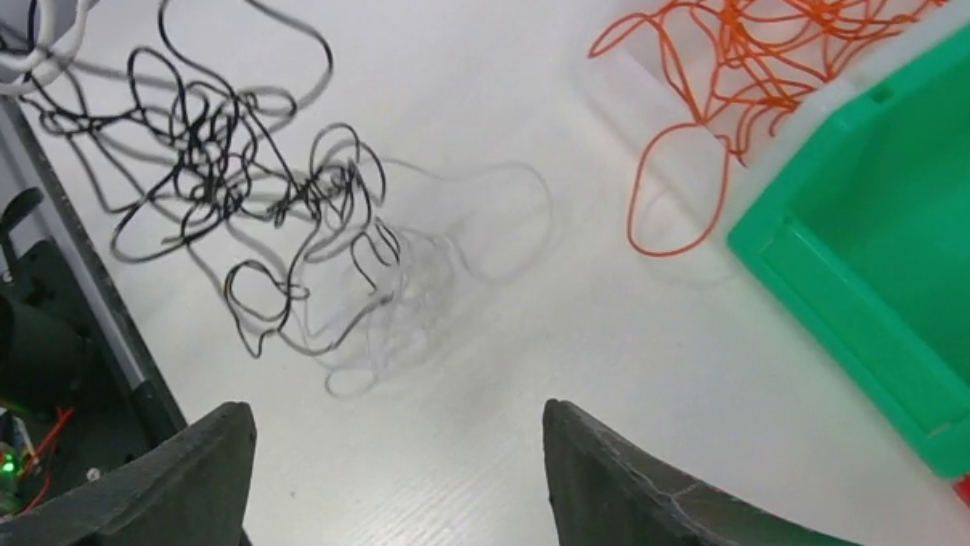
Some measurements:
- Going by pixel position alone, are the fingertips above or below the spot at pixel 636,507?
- Above.
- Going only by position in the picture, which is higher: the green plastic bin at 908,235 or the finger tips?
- The green plastic bin at 908,235.
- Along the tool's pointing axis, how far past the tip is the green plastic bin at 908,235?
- 13.6 centimeters.
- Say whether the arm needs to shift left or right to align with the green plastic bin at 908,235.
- Right.
